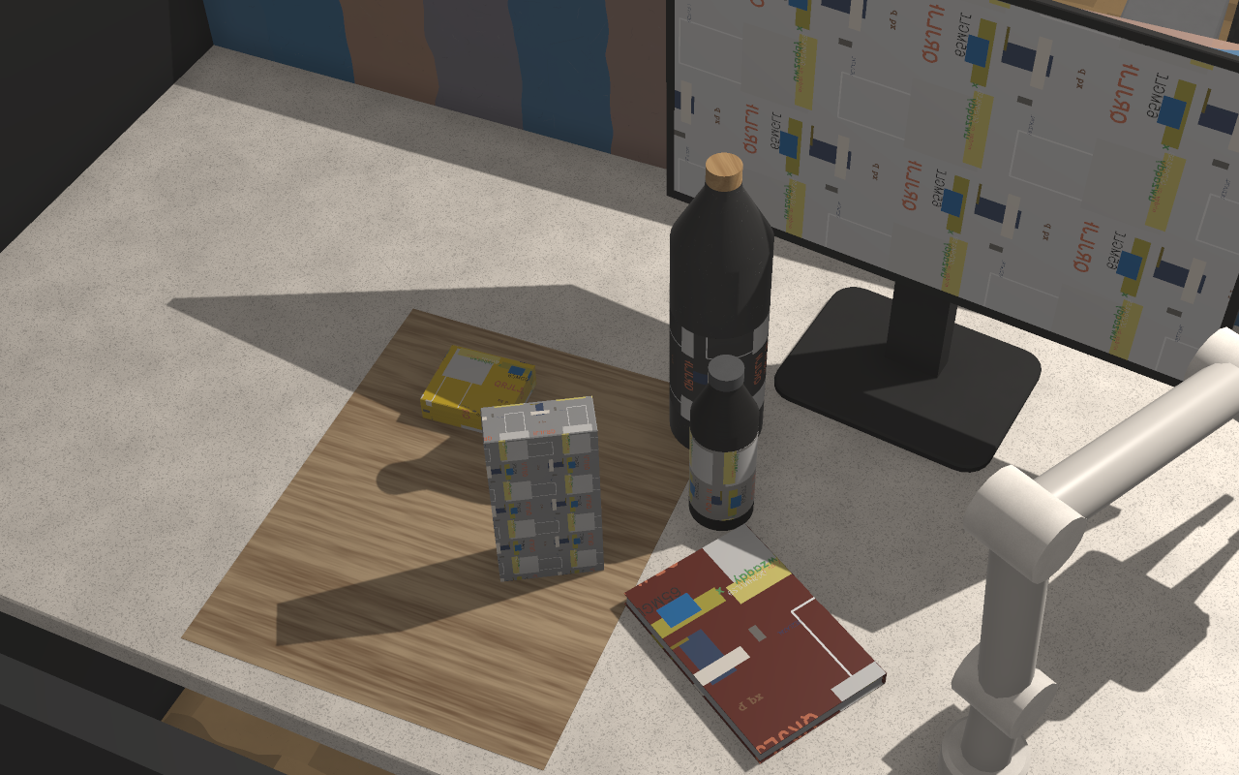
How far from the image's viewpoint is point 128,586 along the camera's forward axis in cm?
145.5

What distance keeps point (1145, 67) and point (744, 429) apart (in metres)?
0.425

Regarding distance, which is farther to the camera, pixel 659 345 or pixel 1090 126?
pixel 659 345

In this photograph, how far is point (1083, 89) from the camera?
127.9cm

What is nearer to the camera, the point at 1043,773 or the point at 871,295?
the point at 1043,773

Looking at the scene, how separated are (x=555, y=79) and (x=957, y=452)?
2.007 ft

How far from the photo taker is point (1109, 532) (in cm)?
147.3

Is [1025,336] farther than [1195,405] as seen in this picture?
Yes

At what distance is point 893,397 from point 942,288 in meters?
0.130

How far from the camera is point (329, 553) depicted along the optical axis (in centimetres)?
147.4

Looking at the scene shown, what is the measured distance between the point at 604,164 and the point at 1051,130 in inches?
24.66

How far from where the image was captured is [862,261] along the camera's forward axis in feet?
5.008

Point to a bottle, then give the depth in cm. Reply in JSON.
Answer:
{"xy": [718, 289], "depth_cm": 138.4}

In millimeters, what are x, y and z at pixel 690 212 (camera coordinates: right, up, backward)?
(59, 144, -1375)

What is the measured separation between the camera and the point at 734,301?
4.581ft

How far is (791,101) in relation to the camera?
1.445 m

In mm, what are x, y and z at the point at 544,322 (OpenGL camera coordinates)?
(-75, 65, -1666)

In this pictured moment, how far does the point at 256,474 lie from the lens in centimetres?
153.9
